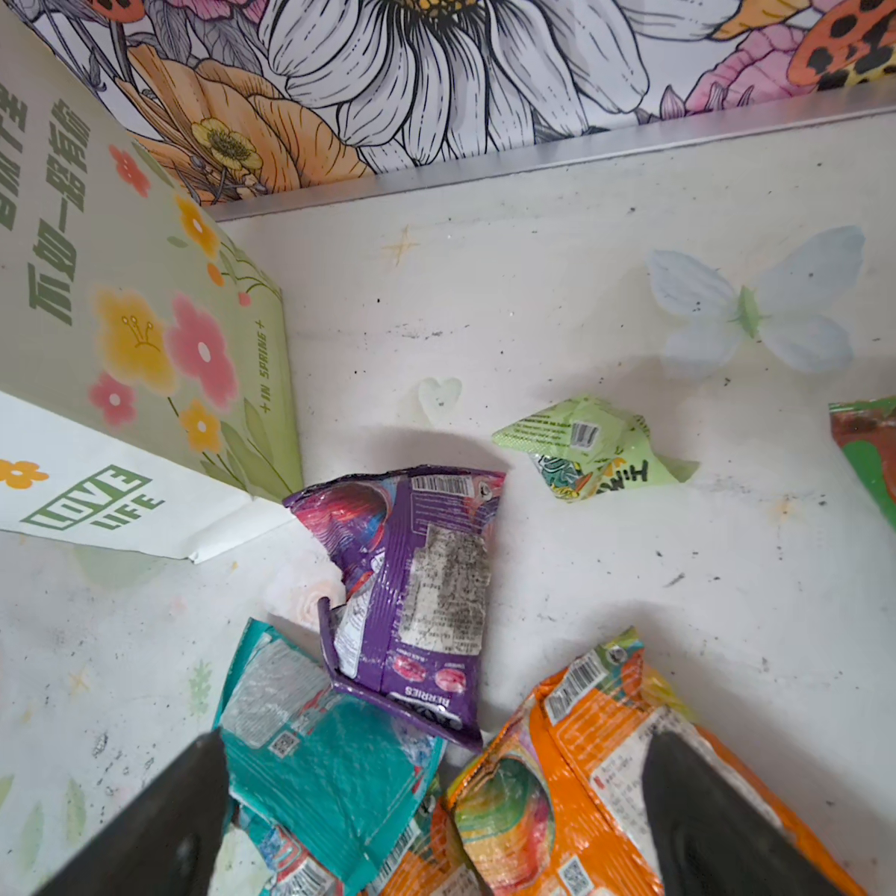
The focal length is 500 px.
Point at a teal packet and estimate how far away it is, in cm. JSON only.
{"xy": [339, 761], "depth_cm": 25.2}
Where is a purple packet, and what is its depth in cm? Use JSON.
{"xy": [417, 589], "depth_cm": 25.6}
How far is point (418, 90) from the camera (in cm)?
37.9
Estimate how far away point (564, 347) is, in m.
0.32
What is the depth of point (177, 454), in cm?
26.7
